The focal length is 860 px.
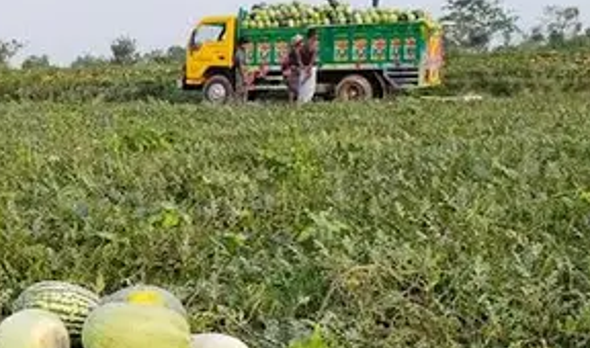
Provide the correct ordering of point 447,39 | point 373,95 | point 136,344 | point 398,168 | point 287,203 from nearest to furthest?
1. point 136,344
2. point 287,203
3. point 398,168
4. point 373,95
5. point 447,39

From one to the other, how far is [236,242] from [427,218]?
103 cm

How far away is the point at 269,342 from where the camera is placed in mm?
3077

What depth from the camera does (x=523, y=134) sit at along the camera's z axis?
25.7 feet

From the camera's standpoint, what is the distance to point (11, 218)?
14.2 feet

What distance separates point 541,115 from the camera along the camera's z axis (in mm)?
10102

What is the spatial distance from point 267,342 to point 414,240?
137 centimetres

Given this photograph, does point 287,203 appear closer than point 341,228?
No

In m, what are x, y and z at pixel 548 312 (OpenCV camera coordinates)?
(0.94, 0.53, 3.37)

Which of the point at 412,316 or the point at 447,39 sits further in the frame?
the point at 447,39

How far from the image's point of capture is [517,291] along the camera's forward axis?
354 centimetres

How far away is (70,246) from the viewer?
161 inches

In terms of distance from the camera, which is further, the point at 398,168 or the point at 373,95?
the point at 373,95

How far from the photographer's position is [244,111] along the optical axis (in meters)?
13.0

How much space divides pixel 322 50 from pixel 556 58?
36.6 feet

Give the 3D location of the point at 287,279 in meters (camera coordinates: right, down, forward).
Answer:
(-0.03, 0.46, 3.78)

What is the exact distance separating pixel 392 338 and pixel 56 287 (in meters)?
1.26

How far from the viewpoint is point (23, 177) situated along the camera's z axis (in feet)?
19.8

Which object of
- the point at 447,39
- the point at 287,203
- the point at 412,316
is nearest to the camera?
the point at 412,316

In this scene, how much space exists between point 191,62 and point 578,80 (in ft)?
35.6

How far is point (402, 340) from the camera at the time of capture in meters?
3.24

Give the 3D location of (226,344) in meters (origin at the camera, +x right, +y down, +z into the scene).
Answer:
(-0.23, 0.58, 2.88)

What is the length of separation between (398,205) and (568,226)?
0.82 metres
